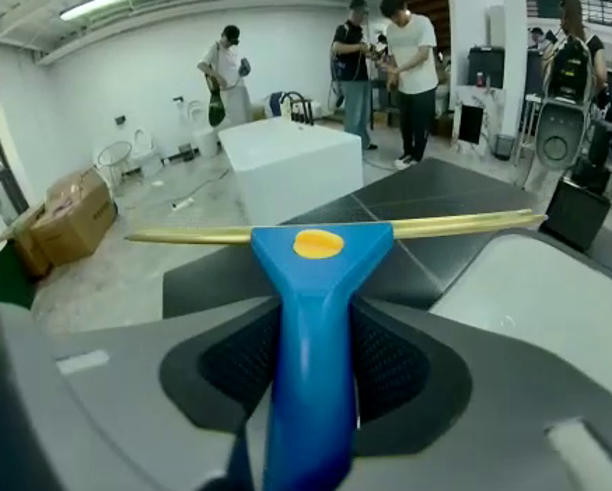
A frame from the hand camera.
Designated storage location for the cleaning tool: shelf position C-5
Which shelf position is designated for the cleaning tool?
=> Shelf position C-5
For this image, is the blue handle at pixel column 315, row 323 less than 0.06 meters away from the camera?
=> no
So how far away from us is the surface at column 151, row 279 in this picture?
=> 1.33 meters
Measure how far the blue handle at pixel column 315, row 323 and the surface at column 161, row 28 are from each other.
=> 4.85 meters
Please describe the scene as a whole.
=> In the foreground, a grey gripper holds a blue tool with a long yellow crosspiece above a dark tiled surface. Behind it are a large white block-shaped object, cardboard boxes on the left and a pale floor. Several people stand towards the back of the room, one of them on the right with a backpack-like device.
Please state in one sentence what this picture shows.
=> The picture shows a gripper holding a blue-handled tool with a long yellow blade in a white-walled room where several people are standing.
